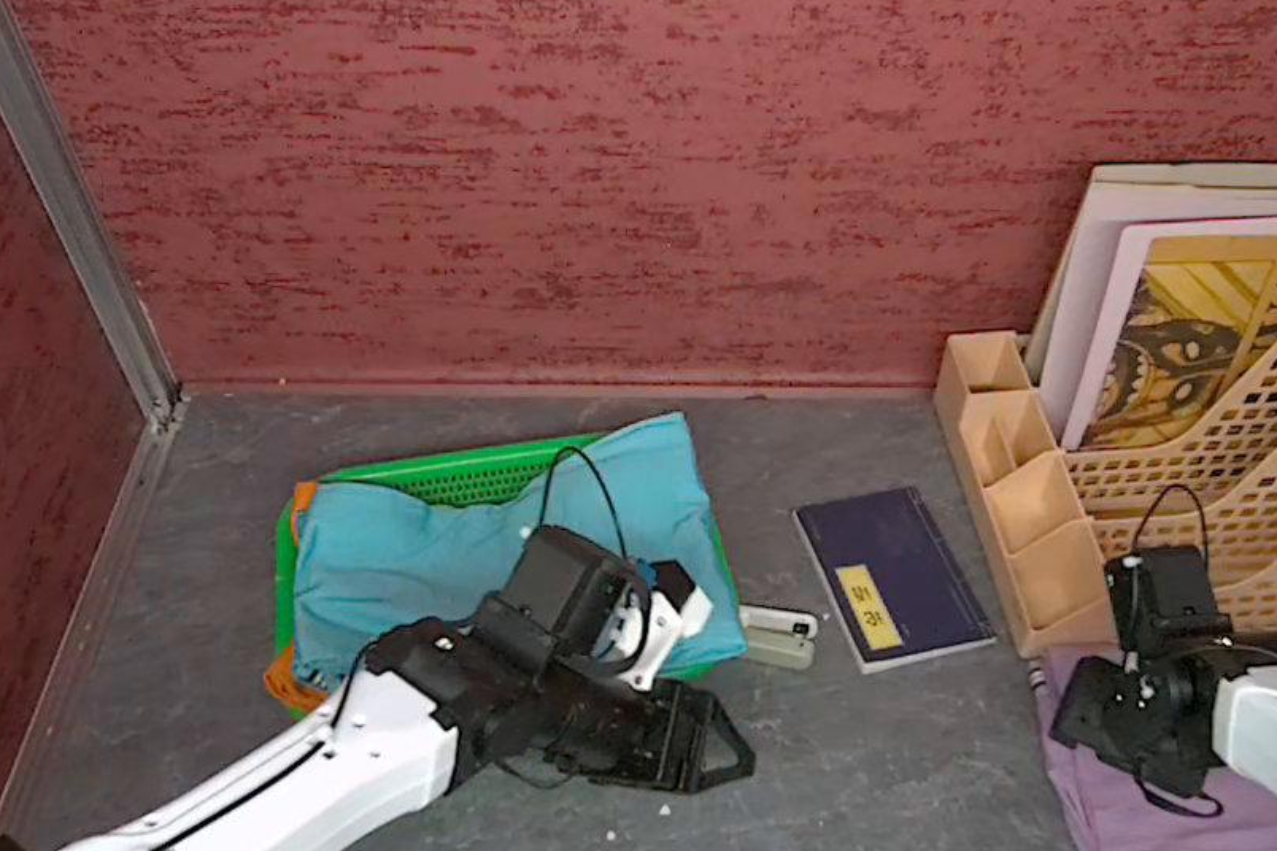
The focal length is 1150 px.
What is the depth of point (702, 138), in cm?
102.5
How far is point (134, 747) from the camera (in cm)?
96.7
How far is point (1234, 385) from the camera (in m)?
1.019
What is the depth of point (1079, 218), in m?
1.001
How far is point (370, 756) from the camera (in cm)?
53.5
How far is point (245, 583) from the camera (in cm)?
107.3
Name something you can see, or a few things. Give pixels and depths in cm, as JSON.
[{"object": "pale pink folder", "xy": [1131, 208], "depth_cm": 99.4}, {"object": "yellow patterned magazine", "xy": [1199, 313], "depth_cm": 99.5}]
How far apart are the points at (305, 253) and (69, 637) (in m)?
0.433
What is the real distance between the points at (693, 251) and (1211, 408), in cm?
50.0
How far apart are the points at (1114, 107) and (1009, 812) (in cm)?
61.2
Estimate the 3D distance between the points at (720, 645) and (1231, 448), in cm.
54.8
